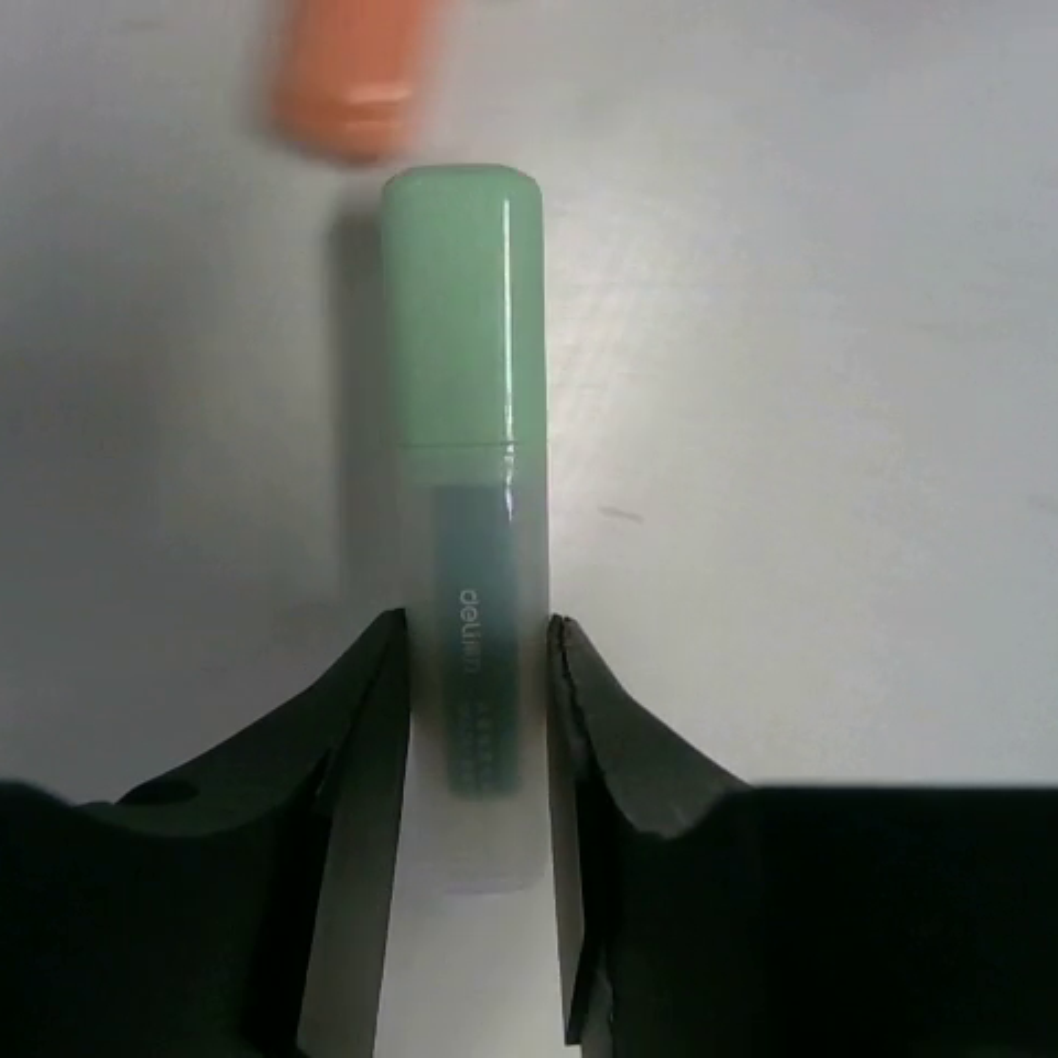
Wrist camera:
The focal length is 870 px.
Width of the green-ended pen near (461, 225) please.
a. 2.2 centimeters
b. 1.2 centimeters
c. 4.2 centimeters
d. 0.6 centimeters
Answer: a.
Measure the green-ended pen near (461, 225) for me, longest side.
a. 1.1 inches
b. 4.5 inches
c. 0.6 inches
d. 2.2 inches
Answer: b.
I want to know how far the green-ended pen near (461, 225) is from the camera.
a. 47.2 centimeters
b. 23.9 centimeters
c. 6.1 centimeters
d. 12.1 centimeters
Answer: d.
